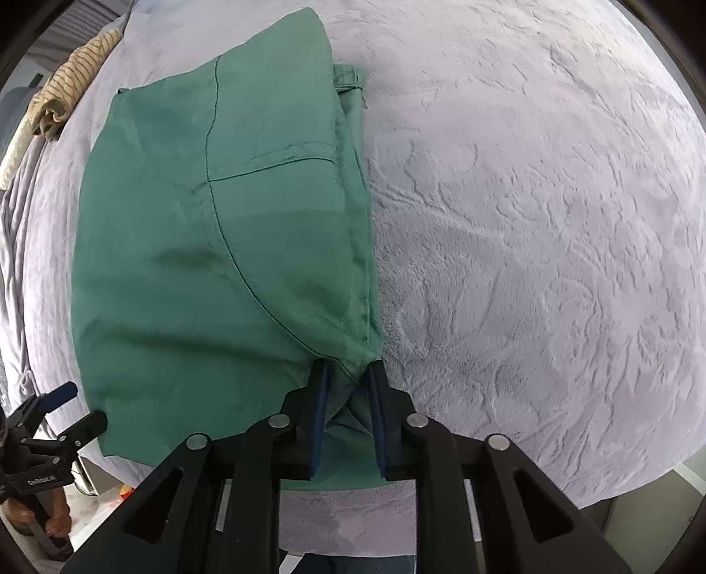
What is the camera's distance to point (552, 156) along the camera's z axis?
106 millimetres

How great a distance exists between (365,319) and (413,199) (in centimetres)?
6.2

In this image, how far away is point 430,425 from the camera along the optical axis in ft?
0.247

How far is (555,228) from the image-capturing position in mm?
106

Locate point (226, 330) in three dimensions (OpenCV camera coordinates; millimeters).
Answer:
(-59, 15, 122)

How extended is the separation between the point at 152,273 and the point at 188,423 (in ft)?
0.295

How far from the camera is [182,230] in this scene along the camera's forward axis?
0.124 m

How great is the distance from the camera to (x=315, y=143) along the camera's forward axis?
117mm

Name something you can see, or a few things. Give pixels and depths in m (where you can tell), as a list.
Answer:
- grey plush blanket (530, 221): 0.110 m
- striped beige cloth (66, 88)

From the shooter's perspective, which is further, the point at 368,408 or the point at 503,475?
the point at 368,408

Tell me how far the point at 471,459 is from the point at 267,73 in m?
0.217

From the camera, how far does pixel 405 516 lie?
121 mm

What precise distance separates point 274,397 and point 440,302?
3.59 inches

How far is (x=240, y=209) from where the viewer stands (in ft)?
0.390

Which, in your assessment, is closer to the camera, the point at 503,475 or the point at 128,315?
the point at 503,475

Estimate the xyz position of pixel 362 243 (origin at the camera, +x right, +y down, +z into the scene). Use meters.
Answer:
(0.007, -0.026, 0.123)

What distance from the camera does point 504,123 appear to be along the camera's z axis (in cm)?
11.3
